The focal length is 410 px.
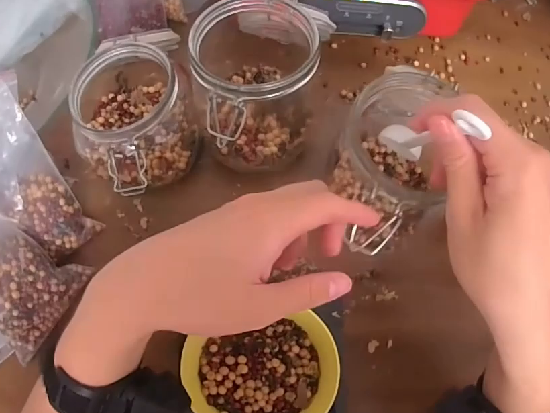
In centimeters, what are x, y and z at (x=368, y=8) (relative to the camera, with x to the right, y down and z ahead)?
(9.8, -21.1, 39.4)

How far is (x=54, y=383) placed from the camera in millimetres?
205

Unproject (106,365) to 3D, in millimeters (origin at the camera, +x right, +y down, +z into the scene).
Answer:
(-95, 88, 205)

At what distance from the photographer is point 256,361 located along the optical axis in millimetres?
308

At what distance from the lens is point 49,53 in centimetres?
44.7

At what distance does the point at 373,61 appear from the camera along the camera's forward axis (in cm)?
45.1

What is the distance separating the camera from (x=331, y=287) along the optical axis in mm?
229

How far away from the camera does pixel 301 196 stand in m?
0.233

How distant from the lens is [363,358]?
0.354 meters

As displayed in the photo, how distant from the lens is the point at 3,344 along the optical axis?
0.337 m

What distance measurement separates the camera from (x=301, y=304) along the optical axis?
222mm
